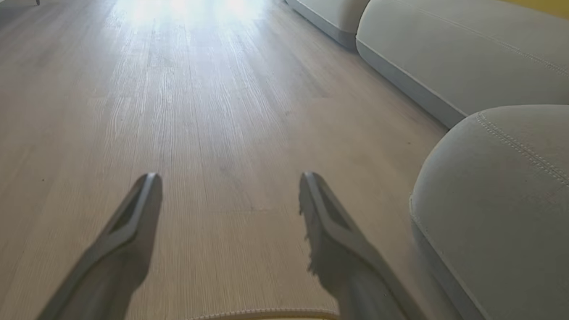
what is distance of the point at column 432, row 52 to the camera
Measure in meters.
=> 1.223 meters
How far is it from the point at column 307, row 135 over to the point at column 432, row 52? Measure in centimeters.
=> 52.0 centimeters
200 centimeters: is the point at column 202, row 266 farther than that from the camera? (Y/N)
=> N
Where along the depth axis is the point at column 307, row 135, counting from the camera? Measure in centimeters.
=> 110.7 centimeters
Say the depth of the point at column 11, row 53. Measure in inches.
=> 52.9 inches
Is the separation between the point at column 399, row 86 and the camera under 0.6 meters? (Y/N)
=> N
